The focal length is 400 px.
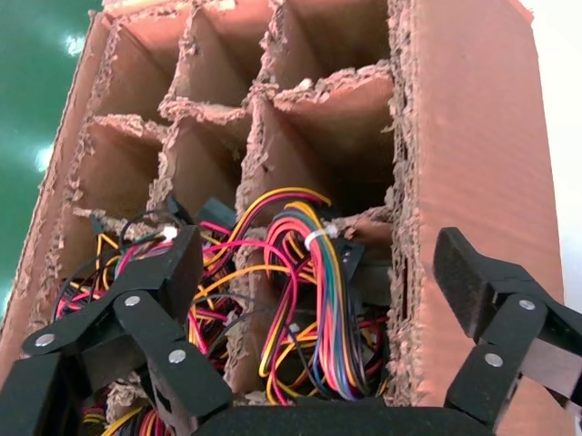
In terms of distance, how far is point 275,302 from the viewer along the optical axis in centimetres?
22.3

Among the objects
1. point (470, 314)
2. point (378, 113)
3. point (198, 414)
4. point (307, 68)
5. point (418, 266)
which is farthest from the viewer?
point (307, 68)

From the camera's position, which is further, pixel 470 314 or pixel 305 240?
pixel 305 240

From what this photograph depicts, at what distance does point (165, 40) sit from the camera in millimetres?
351

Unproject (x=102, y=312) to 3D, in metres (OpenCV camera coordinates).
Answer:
(-0.052, 0.026, 0.109)

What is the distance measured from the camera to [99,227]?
27.4cm

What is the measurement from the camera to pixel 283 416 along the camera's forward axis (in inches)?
2.74

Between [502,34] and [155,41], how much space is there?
0.917 feet

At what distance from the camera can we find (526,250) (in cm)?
21.6

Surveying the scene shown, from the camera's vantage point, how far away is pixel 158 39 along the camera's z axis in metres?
0.35

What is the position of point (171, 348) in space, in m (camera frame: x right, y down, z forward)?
(-0.028, 0.030, 0.091)

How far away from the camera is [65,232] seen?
0.934 ft

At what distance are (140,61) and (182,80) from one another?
0.316ft

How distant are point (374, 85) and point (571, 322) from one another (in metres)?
0.17

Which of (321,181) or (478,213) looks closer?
(478,213)

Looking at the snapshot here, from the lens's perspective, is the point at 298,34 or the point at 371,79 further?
the point at 298,34

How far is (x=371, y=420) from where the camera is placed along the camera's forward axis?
0.07m

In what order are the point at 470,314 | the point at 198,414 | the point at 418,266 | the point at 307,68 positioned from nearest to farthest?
the point at 198,414 → the point at 470,314 → the point at 418,266 → the point at 307,68

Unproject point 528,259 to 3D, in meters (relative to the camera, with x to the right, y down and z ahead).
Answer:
(0.132, 0.023, 0.215)

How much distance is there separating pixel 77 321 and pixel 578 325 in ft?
0.43

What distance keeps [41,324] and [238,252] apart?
15.4 cm

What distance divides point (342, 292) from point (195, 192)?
5.85 inches

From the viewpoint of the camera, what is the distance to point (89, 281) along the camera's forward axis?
0.840ft
